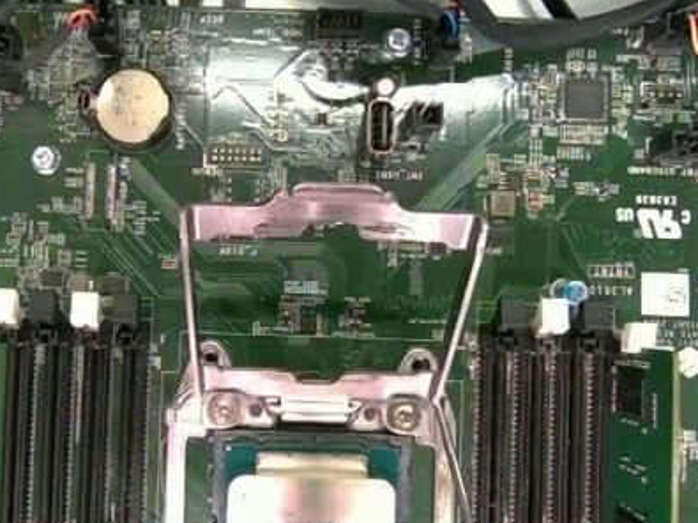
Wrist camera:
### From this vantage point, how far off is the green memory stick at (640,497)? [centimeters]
17.2 cm

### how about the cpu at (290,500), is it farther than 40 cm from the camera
no

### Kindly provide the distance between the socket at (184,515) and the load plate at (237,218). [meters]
0.088 m

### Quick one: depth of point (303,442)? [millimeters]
180 mm

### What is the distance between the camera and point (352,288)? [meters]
0.189 m

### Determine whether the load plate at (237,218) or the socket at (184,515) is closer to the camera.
the load plate

